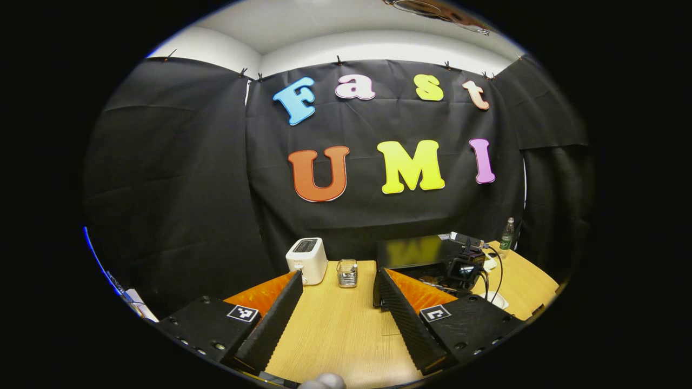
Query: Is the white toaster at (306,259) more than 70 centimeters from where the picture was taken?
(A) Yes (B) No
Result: B
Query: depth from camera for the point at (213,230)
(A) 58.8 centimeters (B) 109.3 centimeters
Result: A
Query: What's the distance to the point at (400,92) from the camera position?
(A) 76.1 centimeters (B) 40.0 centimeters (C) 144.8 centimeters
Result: A
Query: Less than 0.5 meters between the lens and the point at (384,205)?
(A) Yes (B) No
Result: B
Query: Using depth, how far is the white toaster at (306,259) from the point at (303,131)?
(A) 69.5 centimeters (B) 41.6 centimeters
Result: A
